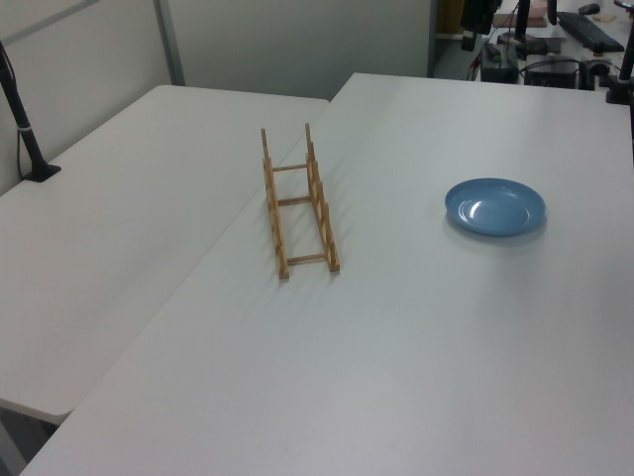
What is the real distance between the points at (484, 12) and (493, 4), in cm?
6.8
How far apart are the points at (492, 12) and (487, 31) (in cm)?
3.4
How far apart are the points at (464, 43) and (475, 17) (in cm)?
5.5
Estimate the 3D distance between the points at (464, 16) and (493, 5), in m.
0.105
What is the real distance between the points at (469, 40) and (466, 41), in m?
0.005
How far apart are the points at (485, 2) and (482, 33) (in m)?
0.103
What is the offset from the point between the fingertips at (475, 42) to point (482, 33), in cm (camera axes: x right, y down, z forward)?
2.0, -2.6, 2.9
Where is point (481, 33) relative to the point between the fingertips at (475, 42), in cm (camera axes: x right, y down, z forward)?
1.9, -2.6, 3.0
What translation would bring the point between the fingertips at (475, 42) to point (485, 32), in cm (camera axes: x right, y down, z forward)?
2.5, -2.6, 2.5
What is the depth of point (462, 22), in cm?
99.6
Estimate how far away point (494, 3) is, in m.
1.050
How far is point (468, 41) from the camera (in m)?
1.026
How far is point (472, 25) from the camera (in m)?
0.991
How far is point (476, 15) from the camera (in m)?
0.980
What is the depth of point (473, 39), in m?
1.027
